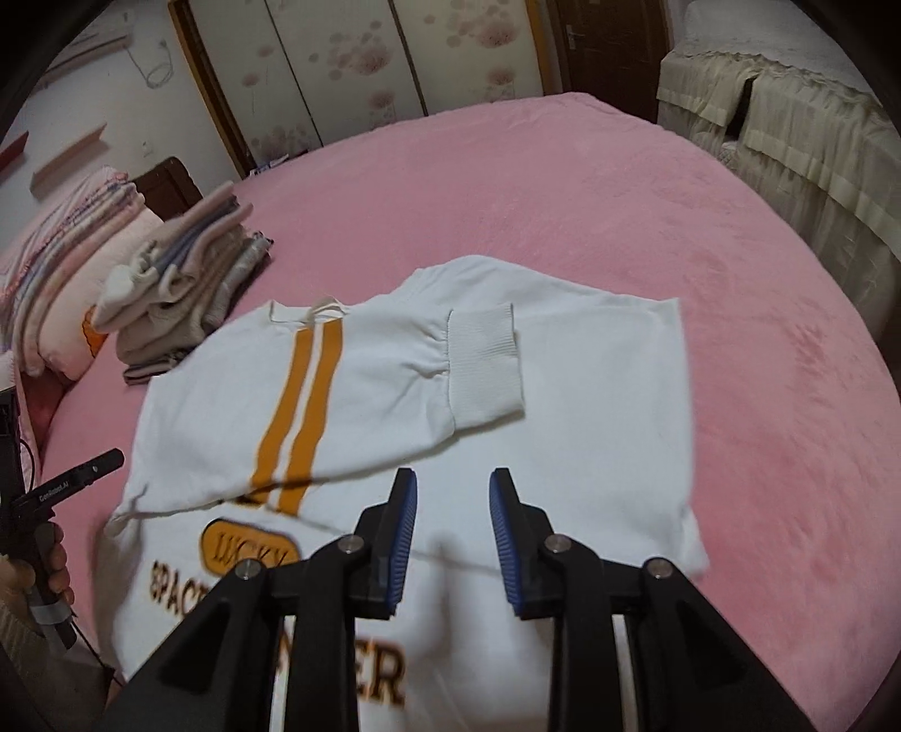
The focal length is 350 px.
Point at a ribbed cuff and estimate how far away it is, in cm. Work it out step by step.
Location: (485, 361)
Opposite edges: (449, 372), (519, 362)
Apparent size = √((519 - 449)² + (372 - 362)²) = 71 px
Real size ≈ 4.5 cm
Distance from the camera = focal length · real size / apparent size = 350 · 4.5 / 71 = 22.2 cm
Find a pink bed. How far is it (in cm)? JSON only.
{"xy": [563, 186], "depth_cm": 35.9}
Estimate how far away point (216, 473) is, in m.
0.21
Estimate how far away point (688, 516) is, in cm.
12.6
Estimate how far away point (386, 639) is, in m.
0.14
